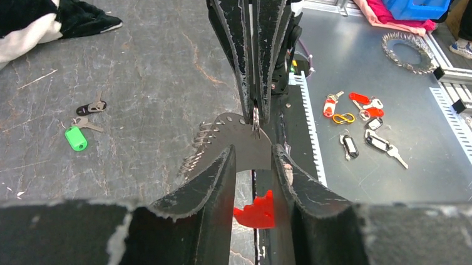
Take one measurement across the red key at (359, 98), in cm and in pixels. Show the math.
True span ≈ 4.9 cm
Opposite edges: (349, 95), (370, 102)
Span in pixels = sqrt((370 - 349)^2 + (102 - 95)^2) = 22 px
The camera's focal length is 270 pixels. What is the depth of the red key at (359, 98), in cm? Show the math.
Depth = focal length * true span / span in pixels = 270 * 4.9 / 22 = 60.1 cm
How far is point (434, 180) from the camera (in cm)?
51.8
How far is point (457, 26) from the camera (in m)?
2.441
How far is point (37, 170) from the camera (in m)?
0.395
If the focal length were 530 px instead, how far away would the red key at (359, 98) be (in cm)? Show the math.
Depth = focal length * true span / span in pixels = 530 * 4.9 / 22 = 118.0 cm
